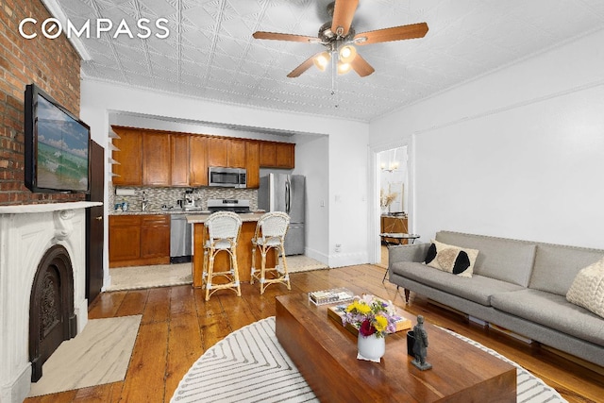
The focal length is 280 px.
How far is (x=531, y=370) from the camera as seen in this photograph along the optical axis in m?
2.09

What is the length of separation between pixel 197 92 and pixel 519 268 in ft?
14.7

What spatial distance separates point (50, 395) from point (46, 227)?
109 cm

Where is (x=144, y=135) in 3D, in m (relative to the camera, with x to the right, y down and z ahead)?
(-3.00, -1.26, 5.41)

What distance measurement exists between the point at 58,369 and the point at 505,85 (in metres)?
5.00

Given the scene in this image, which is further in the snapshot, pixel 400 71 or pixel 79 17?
pixel 400 71

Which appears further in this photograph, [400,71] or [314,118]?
[314,118]

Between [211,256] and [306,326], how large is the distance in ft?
6.53

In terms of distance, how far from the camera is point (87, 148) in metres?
2.77

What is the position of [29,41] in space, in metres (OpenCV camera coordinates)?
(-2.05, -1.20, 2.13)

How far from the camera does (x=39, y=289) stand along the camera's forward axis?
1.93 m

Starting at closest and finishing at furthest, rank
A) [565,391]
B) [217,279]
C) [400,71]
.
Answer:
1. [565,391]
2. [400,71]
3. [217,279]

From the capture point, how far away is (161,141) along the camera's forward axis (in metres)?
5.54

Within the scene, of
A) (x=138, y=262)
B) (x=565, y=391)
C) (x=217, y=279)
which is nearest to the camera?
(x=565, y=391)

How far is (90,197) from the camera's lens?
3.15 metres

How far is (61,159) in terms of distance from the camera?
7.25 ft

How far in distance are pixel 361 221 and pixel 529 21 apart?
147 inches

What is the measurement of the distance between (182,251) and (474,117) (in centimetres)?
519

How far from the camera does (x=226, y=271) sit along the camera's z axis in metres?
4.01

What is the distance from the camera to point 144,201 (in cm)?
566

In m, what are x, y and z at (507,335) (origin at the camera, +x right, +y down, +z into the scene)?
(1.90, 1.24, 2.62)

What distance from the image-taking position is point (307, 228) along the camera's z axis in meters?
6.08

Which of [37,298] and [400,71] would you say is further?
[400,71]
